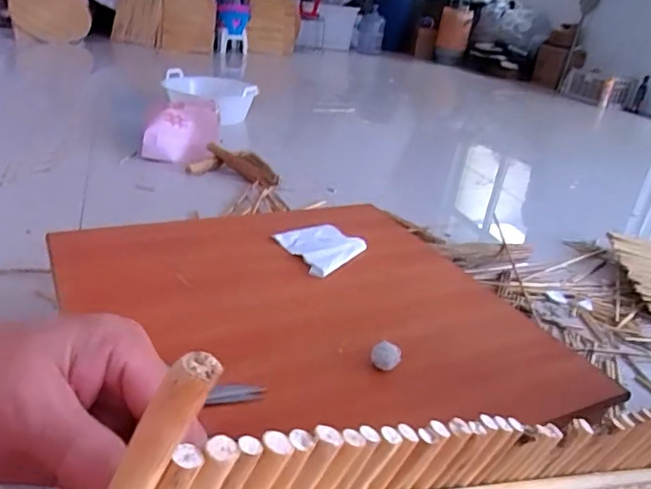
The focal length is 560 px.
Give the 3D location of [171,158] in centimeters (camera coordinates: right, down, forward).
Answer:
(-57.6, -32.2, 208.4)

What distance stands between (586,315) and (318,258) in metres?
0.800

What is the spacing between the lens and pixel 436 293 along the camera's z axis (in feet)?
3.302

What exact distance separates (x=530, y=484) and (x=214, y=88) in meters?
2.631

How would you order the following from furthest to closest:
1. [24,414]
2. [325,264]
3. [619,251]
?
[619,251], [325,264], [24,414]

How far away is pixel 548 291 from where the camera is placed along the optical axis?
1483 mm

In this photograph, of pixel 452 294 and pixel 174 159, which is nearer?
pixel 452 294

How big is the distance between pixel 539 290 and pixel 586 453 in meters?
1.291

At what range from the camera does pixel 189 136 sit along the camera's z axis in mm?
2121

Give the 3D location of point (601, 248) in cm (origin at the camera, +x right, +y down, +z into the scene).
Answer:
(88.0, 1.3, 178.3)

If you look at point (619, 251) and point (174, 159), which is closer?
point (619, 251)

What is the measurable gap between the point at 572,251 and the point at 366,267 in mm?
1045

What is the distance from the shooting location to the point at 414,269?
1.031m

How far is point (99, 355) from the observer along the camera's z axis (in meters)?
0.212

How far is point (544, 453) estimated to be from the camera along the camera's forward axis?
24.0 centimetres

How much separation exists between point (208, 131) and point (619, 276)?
149.1cm

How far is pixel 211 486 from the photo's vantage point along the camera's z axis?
5.77 inches

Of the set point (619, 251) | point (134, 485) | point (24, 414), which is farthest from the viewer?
point (619, 251)

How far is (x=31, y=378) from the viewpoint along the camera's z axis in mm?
197

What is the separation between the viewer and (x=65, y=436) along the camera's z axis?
194 mm

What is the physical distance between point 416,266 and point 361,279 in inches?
4.13

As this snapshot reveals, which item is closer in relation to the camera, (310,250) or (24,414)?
(24,414)

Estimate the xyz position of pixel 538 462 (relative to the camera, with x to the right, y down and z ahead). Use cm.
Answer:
(9.2, 9.4, 24.2)
